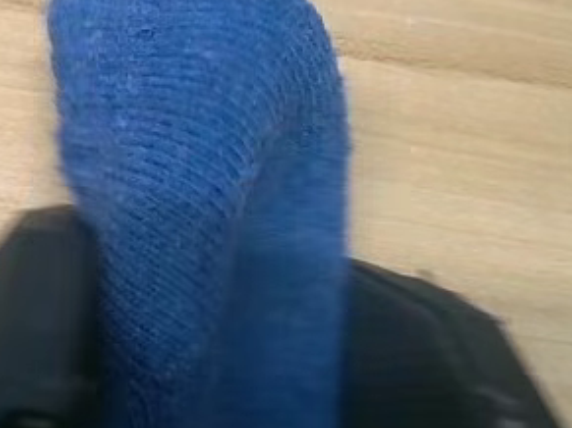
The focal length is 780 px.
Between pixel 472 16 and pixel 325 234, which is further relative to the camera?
pixel 472 16

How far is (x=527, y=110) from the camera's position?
0.14 m

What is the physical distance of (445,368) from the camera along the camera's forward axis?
0.08 m

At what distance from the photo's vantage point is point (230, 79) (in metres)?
0.09

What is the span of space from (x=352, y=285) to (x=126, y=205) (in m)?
0.03

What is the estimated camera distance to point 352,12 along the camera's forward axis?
5.46 inches

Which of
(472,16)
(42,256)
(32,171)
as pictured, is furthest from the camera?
(472,16)

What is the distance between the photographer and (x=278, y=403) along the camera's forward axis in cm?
8.7

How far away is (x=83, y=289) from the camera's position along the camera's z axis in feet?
0.24

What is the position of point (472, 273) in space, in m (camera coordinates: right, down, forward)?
(0.027, 0.009, 0.122)

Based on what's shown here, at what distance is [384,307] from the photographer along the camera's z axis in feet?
0.28

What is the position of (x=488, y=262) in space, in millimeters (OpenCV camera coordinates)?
(30, 7, 124)

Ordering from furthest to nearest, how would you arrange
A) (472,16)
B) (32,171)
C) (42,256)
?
1. (472,16)
2. (32,171)
3. (42,256)

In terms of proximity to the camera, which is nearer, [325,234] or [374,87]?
[325,234]

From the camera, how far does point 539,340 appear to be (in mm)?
119

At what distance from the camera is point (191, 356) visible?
3.26 inches

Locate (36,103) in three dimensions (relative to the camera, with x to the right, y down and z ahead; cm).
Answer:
(-3.7, -1.6, 11.0)

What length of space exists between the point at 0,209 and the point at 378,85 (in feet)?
0.21

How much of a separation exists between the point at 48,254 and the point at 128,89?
2.4 cm

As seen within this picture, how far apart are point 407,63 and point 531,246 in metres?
0.04

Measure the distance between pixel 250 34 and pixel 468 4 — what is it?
67mm
